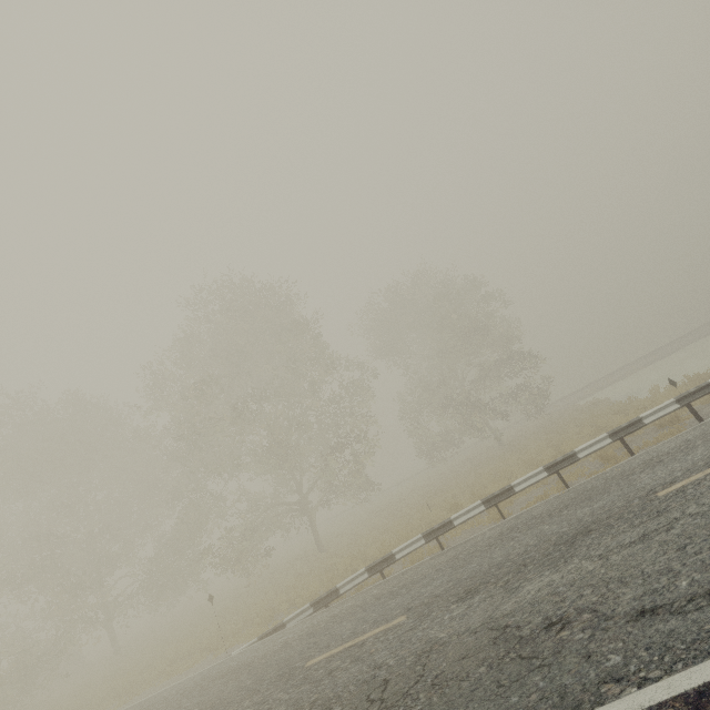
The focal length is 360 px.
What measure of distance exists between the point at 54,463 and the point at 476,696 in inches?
1012

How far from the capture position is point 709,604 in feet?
12.1

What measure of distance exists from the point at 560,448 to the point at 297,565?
15324 mm

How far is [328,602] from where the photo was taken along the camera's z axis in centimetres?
1067

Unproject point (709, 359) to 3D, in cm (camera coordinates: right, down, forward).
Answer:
(2245, 32, 2248)

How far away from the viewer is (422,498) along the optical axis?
866 inches

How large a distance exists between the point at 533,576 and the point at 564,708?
267cm

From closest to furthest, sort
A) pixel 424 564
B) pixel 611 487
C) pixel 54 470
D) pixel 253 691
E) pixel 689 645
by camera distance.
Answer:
pixel 689 645, pixel 253 691, pixel 611 487, pixel 424 564, pixel 54 470

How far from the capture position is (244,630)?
14.0m

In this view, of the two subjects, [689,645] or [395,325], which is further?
[395,325]

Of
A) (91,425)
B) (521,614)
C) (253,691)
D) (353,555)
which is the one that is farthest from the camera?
(91,425)

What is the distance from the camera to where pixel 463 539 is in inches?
426

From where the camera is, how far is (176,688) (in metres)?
10.2

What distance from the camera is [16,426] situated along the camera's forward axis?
22906mm

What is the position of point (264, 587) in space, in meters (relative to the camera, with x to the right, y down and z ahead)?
(-5.05, 12.99, 19.84)

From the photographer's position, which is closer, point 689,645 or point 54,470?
point 689,645

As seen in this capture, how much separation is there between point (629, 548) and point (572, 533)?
1.50m

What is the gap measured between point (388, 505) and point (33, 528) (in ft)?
78.1

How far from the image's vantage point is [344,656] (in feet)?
21.5

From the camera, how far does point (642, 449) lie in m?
10.4

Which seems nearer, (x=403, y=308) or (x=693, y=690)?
(x=693, y=690)

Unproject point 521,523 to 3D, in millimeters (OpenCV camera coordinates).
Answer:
(4152, 4180, 8828)
